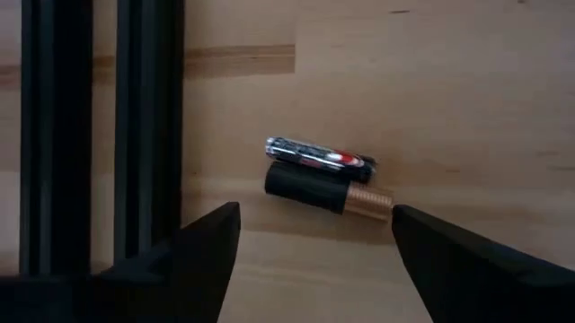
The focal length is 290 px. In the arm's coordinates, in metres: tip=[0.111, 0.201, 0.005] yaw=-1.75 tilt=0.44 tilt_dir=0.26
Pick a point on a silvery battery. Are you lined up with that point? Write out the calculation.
Silvery battery: pixel (319, 157)
Where the gripper would land: (318, 212)
Error right in the picture: about 0.000 m
Error up in the picture: about 0.021 m
Picture right, in the arm's axes = (cos(yaw), sin(yaw)) = (cos(-1.75), sin(-1.75)) = (-0.178, -0.984)
Picture up, in the arm's axes = (-sin(yaw), cos(yaw)) = (0.984, -0.178)
Move = error right * picture right + error up * picture up = 0.000 * (-0.178, -0.984) + 0.021 * (0.984, -0.178) = (0.021, -0.004) m
Target = tip + move = (0.111, 0.201) + (0.021, -0.004) = (0.132, 0.197) m
Length of the move = sqrt(0.021^2 + (-0.004)^2) = 0.021 m
Lined up (within 0.02 m)? 0.021 >= 0.02, so no
